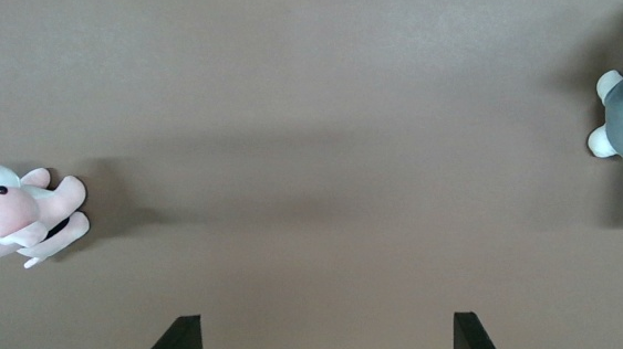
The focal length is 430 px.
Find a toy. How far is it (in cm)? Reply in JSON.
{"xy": [33, 210], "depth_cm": 51.5}
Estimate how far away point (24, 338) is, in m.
0.683
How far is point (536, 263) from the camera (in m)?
0.608
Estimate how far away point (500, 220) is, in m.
0.598
